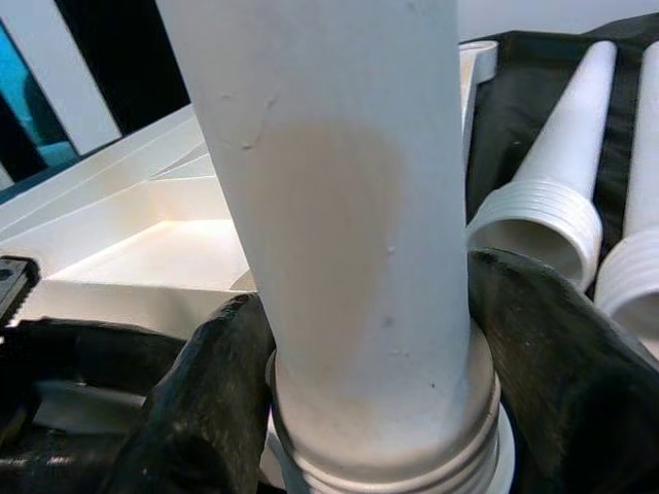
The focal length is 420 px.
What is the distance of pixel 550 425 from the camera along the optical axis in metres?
0.060

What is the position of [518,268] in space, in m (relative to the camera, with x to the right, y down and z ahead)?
(0.036, 0.005, 0.078)

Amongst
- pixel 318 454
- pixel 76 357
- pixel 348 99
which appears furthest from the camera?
pixel 76 357

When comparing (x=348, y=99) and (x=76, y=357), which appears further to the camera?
(x=76, y=357)

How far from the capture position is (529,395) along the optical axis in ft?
0.206

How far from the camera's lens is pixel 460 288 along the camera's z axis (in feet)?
0.232

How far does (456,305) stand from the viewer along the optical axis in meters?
0.070

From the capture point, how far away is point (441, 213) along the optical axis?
6.1 cm

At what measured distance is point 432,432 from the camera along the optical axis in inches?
2.81

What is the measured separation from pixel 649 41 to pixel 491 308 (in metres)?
0.553

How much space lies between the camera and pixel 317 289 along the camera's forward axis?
0.062m

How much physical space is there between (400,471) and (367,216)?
46 mm

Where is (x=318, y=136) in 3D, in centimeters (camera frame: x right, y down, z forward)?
(-0.1, -1.4, 5.4)

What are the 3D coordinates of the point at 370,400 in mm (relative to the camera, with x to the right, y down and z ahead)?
(7, 26, 69)

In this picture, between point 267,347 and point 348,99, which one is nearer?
point 348,99

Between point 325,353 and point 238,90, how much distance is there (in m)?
0.041

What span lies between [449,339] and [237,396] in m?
0.036

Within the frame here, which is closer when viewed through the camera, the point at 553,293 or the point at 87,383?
the point at 553,293

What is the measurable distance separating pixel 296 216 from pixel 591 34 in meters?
0.584

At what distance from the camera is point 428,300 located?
0.065 metres

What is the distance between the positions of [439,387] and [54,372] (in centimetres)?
11.9

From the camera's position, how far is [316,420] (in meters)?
0.073

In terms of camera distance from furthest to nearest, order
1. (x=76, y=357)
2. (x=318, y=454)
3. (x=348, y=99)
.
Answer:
(x=76, y=357)
(x=318, y=454)
(x=348, y=99)
